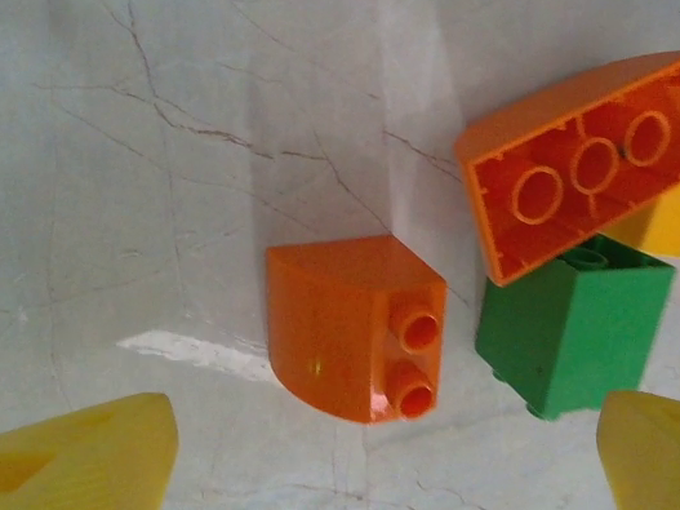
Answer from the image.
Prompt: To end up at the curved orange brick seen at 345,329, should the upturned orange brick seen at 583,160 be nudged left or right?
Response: Left.

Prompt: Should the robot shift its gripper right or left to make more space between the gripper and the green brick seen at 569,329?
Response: Left.

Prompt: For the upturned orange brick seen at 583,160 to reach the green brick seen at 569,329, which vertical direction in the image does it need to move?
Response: Down.

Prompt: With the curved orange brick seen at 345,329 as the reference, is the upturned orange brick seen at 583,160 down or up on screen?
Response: Up.

